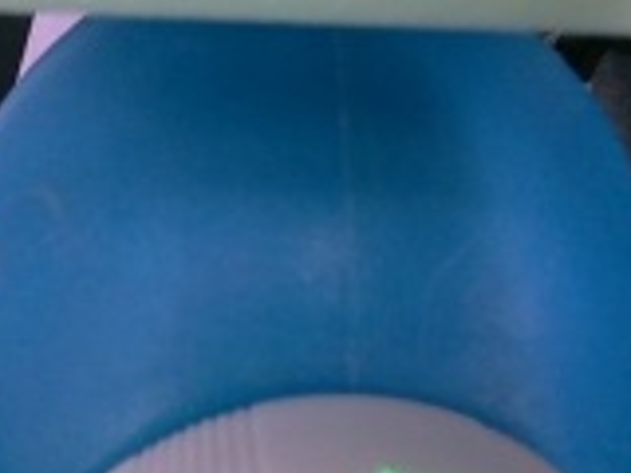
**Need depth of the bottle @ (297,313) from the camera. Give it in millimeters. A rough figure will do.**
73 millimetres

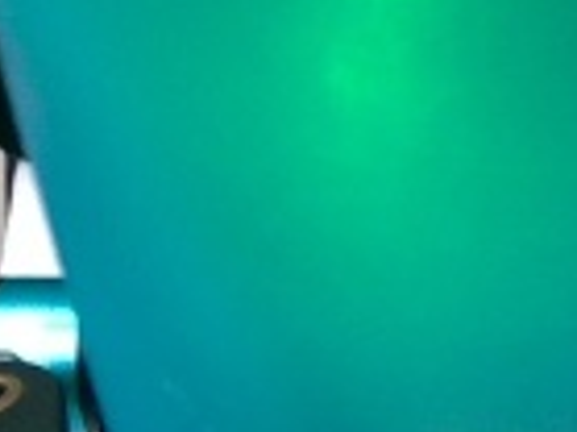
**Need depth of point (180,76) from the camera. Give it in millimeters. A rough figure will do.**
45 millimetres

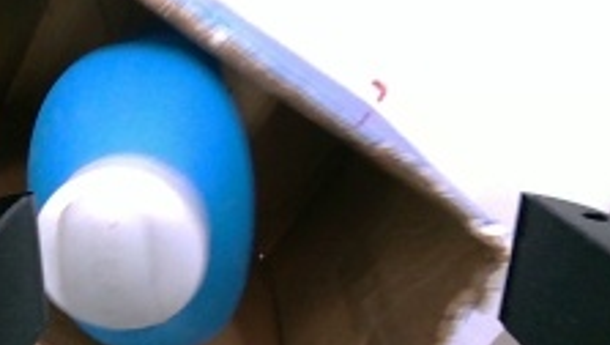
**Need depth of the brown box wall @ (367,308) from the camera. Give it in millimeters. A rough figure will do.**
193 millimetres

